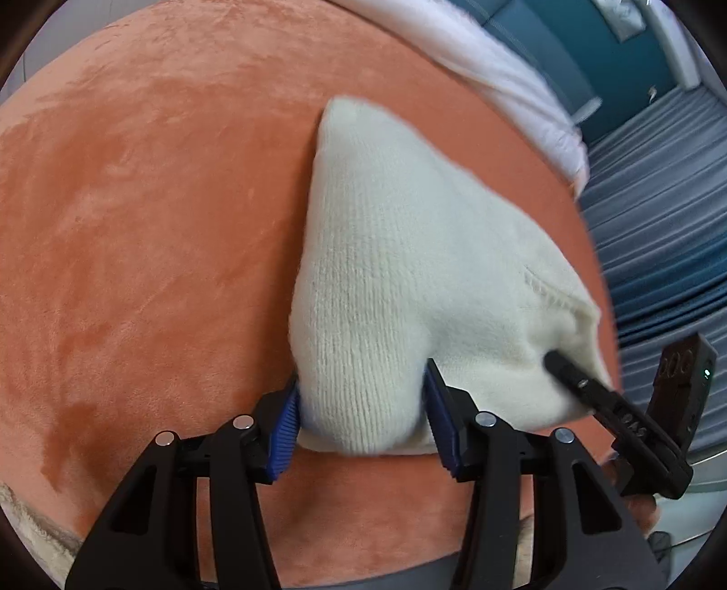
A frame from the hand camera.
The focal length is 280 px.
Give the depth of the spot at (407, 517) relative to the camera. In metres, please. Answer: 0.155 metres
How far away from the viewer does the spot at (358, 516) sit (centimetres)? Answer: 13.9 centimetres
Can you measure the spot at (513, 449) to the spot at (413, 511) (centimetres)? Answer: 15.2 centimetres
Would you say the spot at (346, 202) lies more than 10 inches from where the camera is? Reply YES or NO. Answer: NO
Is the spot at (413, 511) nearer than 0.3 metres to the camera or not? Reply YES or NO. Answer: YES
